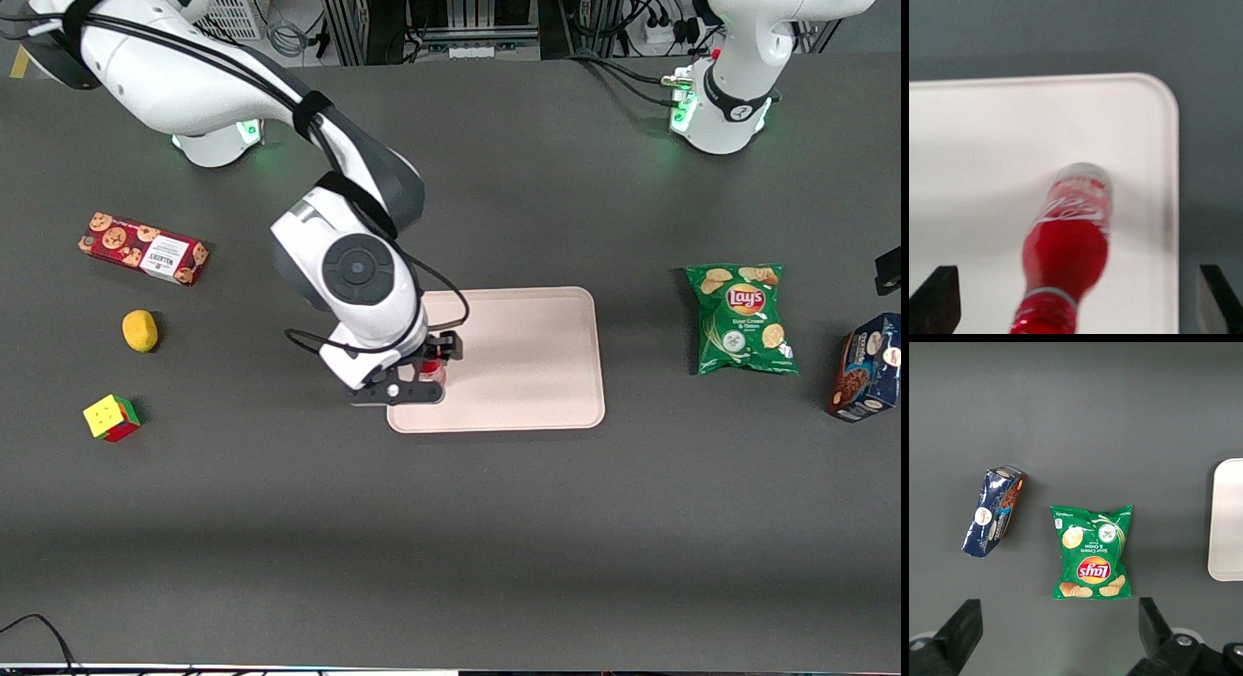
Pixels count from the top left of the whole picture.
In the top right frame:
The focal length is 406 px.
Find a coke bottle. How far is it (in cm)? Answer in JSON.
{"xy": [1062, 281], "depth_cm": 17.4}
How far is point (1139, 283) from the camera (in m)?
0.346
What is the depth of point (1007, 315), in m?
0.355
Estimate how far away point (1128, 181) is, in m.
0.331
